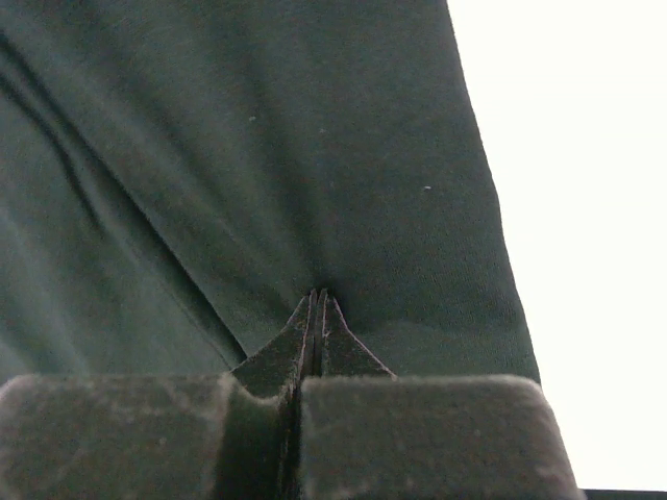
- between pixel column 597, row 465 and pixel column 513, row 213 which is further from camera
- Looks like pixel column 597, row 465.
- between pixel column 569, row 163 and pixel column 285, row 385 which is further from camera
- I'd go with pixel column 569, row 163.
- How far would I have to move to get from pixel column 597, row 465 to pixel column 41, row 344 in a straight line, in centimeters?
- About 26.6 centimetres, straight-line.
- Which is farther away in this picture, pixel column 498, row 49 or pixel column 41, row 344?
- Pixel column 41, row 344 is farther.
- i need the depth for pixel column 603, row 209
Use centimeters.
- It's roughly 12.1 centimetres from the lens.
